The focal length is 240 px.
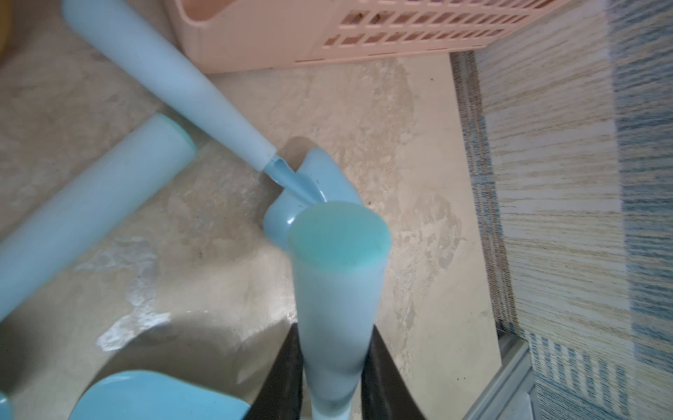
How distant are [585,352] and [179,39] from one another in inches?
19.37

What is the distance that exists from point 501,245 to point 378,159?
0.837ft

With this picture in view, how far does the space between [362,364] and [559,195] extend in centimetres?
32.1

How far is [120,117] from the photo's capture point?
0.13m

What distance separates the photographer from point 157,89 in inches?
4.61

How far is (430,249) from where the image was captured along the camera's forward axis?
248mm

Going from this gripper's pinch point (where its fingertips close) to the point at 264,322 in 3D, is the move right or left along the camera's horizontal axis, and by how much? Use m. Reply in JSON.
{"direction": "left", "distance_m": 0.047}

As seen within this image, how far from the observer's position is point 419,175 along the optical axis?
0.24 m

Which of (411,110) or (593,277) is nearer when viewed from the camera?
(411,110)

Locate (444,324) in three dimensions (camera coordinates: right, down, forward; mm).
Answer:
(124, 120, 261)

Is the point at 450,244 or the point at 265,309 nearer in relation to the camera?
the point at 265,309

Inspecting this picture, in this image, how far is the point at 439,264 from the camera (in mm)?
256

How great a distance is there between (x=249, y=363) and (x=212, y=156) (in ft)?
0.42

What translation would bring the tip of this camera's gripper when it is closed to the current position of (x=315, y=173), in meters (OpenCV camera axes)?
(-0.012, -0.072, 0.061)

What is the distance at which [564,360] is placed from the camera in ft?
1.02

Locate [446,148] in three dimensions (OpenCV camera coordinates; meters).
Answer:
(0.125, -0.061, 0.259)

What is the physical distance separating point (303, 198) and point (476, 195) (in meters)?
0.30

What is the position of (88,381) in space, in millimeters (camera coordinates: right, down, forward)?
(-123, 81, 119)

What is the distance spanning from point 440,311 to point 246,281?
209 mm

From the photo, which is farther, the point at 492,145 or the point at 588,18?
the point at 492,145

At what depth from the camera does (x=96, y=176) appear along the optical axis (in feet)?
0.35

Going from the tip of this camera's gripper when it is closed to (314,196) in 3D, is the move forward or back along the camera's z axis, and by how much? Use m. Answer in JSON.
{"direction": "forward", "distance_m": 0.062}

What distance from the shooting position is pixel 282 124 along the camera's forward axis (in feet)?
0.55

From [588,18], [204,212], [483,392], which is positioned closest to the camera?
[204,212]

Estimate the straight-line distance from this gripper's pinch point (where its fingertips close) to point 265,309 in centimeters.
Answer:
8.3

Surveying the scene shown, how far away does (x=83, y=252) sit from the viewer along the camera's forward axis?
11.8 centimetres

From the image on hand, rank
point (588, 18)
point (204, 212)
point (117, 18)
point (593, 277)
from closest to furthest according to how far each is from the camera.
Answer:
point (117, 18) < point (204, 212) < point (588, 18) < point (593, 277)
